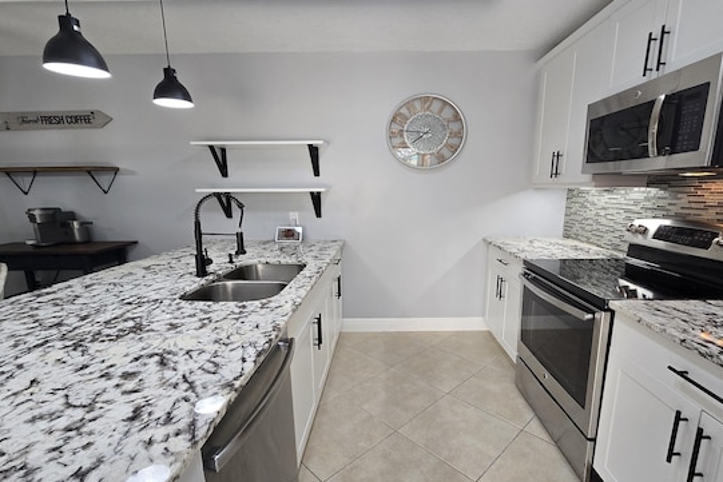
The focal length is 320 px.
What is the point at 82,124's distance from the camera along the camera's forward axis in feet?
9.24

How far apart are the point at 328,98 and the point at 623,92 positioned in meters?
1.99

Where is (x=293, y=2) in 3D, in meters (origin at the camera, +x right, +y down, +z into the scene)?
(-0.40, -1.42, 1.97)

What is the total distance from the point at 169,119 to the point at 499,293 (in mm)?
3043

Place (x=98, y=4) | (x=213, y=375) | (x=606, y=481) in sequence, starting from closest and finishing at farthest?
(x=213, y=375)
(x=606, y=481)
(x=98, y=4)

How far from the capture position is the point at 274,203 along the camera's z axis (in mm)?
2860

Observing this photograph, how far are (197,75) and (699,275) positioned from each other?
347 centimetres

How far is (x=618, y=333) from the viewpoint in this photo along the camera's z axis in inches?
49.2

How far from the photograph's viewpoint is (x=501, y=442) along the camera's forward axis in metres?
1.67

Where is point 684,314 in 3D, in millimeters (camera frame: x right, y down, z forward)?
(1141, 259, 1079)

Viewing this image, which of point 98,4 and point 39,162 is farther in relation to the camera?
point 39,162

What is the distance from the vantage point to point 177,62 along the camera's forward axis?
2.71m

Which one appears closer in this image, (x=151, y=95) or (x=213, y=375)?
(x=213, y=375)

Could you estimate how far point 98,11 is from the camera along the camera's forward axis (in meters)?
2.11

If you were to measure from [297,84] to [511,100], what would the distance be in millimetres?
1757

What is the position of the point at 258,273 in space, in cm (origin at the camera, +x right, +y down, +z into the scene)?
(-64, 20, 206)

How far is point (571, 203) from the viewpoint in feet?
8.74

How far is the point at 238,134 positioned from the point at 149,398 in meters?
2.47

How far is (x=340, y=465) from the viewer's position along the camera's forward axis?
1.58m

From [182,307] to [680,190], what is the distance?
2488 mm

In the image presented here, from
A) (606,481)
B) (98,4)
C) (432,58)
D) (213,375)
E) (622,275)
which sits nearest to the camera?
(213,375)

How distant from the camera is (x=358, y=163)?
2762 mm
